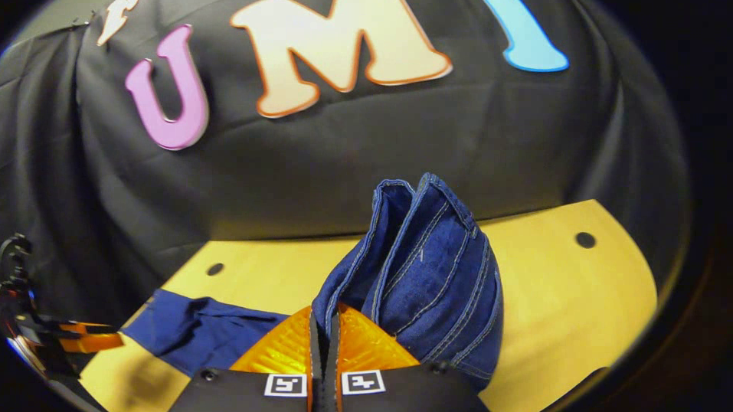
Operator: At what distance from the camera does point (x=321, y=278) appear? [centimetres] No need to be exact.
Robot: 45 cm
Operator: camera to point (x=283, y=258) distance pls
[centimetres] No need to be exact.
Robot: 52 cm
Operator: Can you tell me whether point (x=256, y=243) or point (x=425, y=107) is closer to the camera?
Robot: point (x=425, y=107)
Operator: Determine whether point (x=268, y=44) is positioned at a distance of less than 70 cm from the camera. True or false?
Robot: true
